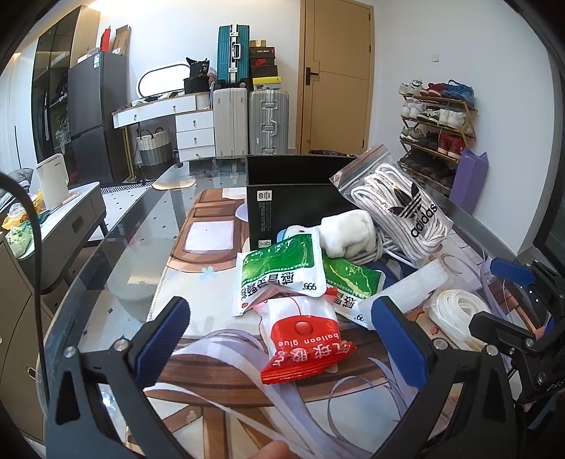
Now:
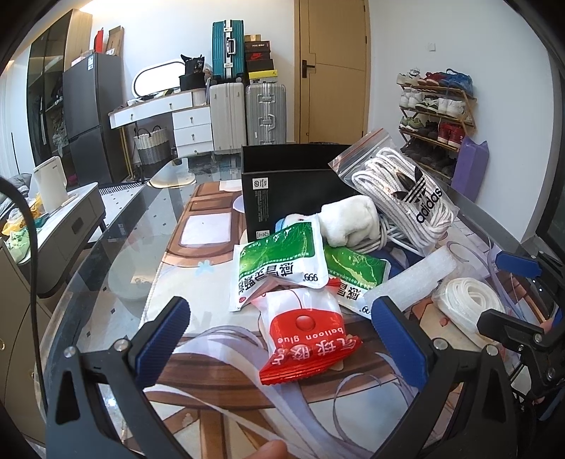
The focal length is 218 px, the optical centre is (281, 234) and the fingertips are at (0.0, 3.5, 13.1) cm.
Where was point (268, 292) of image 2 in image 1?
[270, 299]
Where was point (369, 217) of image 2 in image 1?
[366, 231]
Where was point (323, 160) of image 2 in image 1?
[325, 174]
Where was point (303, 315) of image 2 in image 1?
[301, 321]
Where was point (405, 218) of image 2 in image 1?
[400, 232]
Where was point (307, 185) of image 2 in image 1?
[308, 199]
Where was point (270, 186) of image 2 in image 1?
[273, 198]
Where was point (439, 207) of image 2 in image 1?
[433, 222]
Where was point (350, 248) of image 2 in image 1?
[347, 259]
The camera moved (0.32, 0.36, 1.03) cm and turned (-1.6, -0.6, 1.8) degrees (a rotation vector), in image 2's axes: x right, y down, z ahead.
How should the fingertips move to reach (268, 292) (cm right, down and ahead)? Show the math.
Same point in image 1: (270, 299)
Lens distortion: small
Corrected for the turn = (270, 299) rotated by (1.6, 0.6, -1.8) degrees = (274, 293)
Parallax in x = 274 - 268 = 6 px, too small to triangulate
Depth by eye ≈ 13.8 cm
Right of the camera = (x - centre x) × depth / focal length = (268 - 281) × 13.8 / 218 = -0.8 cm
Down from the camera = (y - centre y) × depth / focal length = (292 - 234) × 13.8 / 218 = 3.7 cm
Offset = (right, down, depth) - fingertips = (-0.8, 3.7, 13.8) - (0.0, 3.5, 13.1) = (-0.8, 0.2, 0.7) cm
Would closing now pinch that exact spot? maybe
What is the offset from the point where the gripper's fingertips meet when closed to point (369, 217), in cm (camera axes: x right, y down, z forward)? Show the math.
Same point in image 1: (366, 231)
Lens distortion: small
Corrected for the turn = (366, 231) rotated by (1.6, 0.6, -1.8) degrees = (368, 222)
Parallax in y = 222 - 217 = 5 px, too small to triangulate
Depth by eye ≈ 16.2 cm
Right of the camera ≈ 7.0 cm
Down from the camera ≈ -1.4 cm
Offset = (right, down, depth) - fingertips = (7.0, -1.4, 16.2) - (0.0, 3.5, 13.1) = (7.0, -4.9, 3.1) cm
Would closing now pinch that exact spot? no
